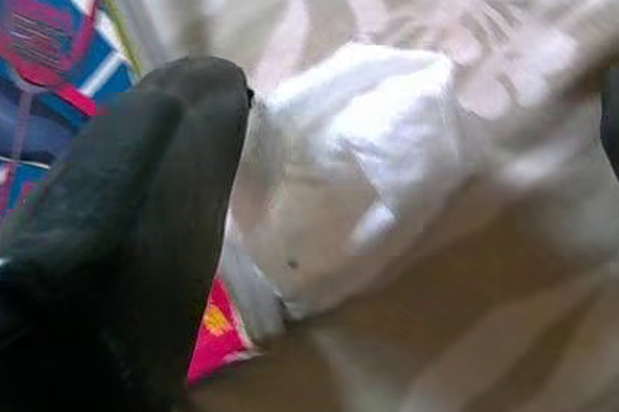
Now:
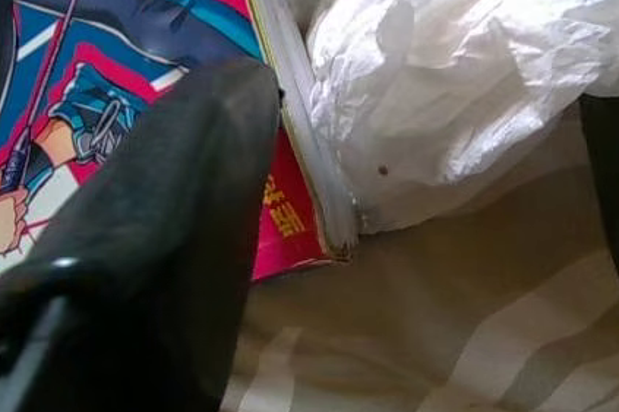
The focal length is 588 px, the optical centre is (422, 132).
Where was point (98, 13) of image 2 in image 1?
[40, 155]
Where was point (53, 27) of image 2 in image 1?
[4, 171]
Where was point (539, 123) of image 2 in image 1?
[396, 211]
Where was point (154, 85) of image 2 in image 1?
hidden
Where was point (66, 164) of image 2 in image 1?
hidden
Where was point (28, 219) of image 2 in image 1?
out of view
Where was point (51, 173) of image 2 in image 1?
hidden
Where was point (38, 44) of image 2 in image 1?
out of view
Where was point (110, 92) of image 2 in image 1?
hidden
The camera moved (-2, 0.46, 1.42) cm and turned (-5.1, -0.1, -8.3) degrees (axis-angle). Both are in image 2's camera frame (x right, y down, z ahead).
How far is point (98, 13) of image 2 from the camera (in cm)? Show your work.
In image 1: (40, 155)
Lens distortion: small
With the camera's turn undone = (40, 155) rotated by (5.1, 0.1, 8.3) degrees = (44, 47)
Parallax in x = 44 - 98 = -54 px
Pixels from centre = 44 - 422 = -378 px
Depth = (focal length · move right - pixels from centre · move ahead) / parallax = (588 · (-2) - (-378) · 1.42) / (-54) = (-1176 - (-536.76)) / (-54) = -639.24 / (-54) = 11.8 cm
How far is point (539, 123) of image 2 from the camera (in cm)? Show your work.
In image 1: (396, 211)
Lens distortion: small
With the camera's turn undone = (396, 211) rotated by (5.1, 0.1, 8.3) degrees = (390, 154)
Parallax in x = 390 - 539 = -149 px
Pixels from centre = 390 - 422 = -32 px
Depth = (focal length · move right - pixels from centre · move ahead) / parallax = (588 · (-2) - (-32) · 1.42) / (-149) = (-1176 - (-45.44)) / (-149) = -1130.56 / (-149) = 7.6 cm
